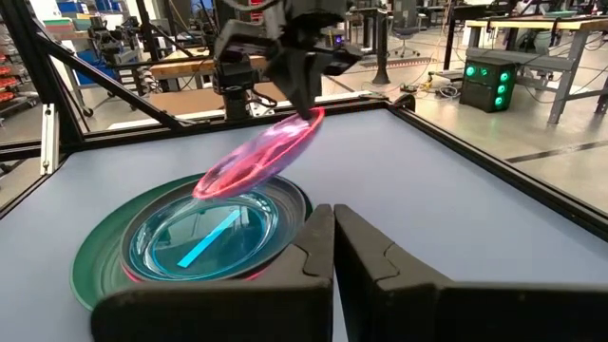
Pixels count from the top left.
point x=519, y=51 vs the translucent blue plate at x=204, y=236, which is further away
Point x=519, y=51.
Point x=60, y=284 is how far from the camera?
32.2 centimeters.
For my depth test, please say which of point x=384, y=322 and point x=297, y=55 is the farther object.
Point x=297, y=55.
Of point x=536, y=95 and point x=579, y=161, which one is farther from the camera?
Point x=536, y=95.
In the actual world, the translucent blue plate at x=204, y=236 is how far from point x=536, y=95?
415.8 centimeters.
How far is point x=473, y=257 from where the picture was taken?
31.7 centimeters.
